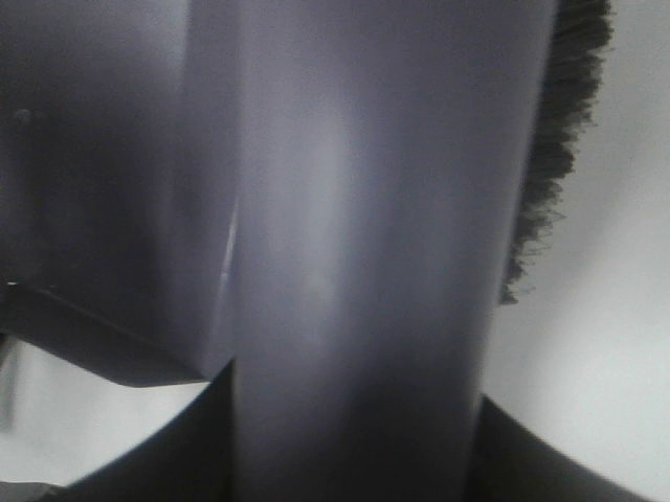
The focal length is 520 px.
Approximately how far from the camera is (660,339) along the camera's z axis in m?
0.145

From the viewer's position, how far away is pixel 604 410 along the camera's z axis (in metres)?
0.159

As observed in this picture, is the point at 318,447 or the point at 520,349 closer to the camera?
the point at 318,447

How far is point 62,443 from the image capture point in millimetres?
244

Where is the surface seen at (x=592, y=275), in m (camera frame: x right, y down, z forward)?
(0.069, 0.011, 0.141)

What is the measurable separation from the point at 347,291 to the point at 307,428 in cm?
2.0

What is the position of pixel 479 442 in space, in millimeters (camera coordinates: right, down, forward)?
(20, 30, 74)

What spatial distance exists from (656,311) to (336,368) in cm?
11.4

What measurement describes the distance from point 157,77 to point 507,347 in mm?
137

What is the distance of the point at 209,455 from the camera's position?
71 mm

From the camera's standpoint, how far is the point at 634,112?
0.121 metres

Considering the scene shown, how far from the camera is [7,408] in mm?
250

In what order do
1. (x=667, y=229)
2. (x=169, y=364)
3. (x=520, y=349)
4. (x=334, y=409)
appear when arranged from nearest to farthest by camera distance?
(x=334, y=409)
(x=667, y=229)
(x=520, y=349)
(x=169, y=364)

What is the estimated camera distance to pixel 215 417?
0.081 meters

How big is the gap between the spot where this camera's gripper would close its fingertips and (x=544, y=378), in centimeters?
7.5

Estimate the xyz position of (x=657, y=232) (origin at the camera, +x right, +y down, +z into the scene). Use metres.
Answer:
(0.080, 0.000, 0.132)

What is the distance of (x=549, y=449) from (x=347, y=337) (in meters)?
0.034

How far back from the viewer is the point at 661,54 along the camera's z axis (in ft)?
0.377

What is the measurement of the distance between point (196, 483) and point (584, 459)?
5.88 inches

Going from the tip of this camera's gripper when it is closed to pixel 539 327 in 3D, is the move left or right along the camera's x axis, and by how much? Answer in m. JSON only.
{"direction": "right", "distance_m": 0.059}

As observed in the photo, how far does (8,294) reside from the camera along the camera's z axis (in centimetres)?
20.6

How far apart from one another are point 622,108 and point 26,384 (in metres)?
0.253

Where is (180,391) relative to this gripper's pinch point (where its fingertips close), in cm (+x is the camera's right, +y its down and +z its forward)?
(-6.2, 3.2, 9.0)

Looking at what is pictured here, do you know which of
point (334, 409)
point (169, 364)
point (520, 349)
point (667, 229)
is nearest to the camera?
point (334, 409)

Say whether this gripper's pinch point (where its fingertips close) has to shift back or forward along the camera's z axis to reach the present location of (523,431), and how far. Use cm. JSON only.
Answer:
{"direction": "back", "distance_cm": 4.2}

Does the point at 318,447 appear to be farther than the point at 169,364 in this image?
No
